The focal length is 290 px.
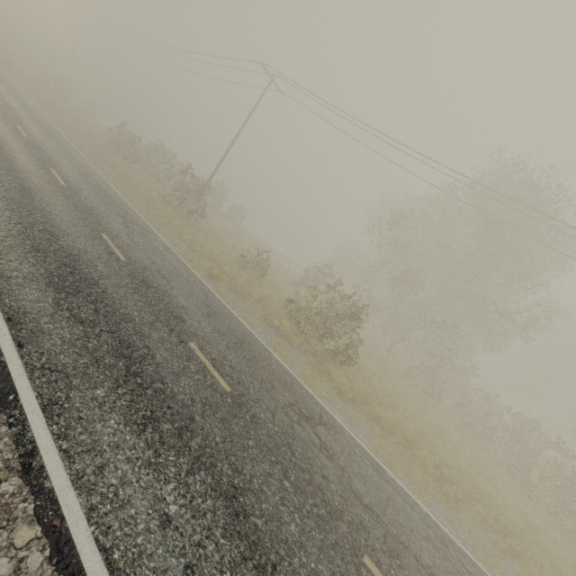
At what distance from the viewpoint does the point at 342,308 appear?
13.9 m

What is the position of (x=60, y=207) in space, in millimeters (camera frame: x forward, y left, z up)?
(10117, 7983, 2830)

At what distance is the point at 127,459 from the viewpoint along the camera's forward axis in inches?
169

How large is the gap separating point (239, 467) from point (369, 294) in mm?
21866

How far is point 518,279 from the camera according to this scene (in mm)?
16844

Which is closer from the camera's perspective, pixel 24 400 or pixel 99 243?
pixel 24 400

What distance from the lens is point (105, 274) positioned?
818 centimetres

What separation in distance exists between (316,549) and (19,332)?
20.8 feet

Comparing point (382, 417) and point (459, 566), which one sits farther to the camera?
point (382, 417)

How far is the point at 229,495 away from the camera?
4.73m

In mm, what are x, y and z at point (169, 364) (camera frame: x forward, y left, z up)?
(6535, 2686, -1746)

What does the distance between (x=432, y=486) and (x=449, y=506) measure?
0.68 metres

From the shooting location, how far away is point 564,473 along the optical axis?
1330cm

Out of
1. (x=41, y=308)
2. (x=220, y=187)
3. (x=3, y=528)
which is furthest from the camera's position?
(x=220, y=187)

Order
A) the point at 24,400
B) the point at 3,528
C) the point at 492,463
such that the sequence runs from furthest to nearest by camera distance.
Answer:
the point at 492,463, the point at 24,400, the point at 3,528

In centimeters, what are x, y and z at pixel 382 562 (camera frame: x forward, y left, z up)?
(539, -176, -513)

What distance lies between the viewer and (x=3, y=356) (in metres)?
4.57

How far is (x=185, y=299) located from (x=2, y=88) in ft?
85.3

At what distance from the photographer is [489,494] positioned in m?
10.5

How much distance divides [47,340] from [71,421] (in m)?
1.81

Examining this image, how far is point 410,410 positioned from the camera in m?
14.7

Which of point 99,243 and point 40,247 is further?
point 99,243

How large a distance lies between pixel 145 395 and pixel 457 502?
10407 millimetres
